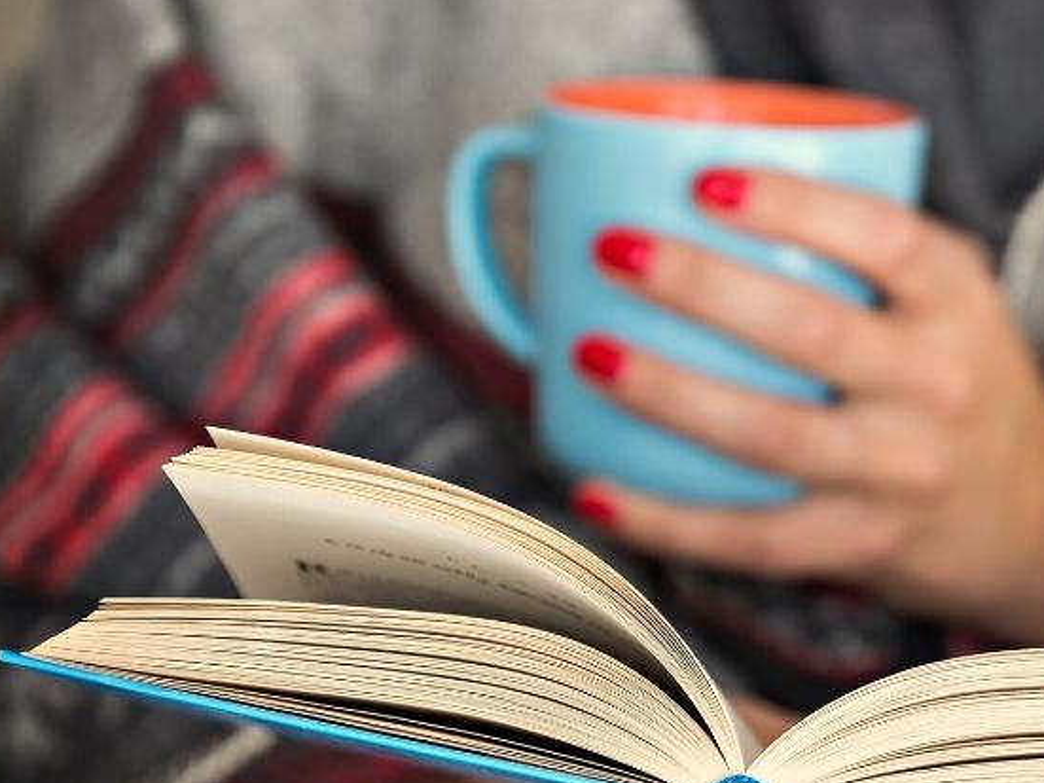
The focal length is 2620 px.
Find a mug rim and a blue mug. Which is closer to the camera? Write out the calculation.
Mug rim: pixel (724, 103), depth ≈ 63.8 cm
Blue mug: pixel (654, 192), depth ≈ 56.3 cm
Compare the depths: 56.3 < 63.8
Closer: blue mug
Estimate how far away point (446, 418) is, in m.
0.662
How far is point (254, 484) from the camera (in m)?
0.431
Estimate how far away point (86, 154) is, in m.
0.708
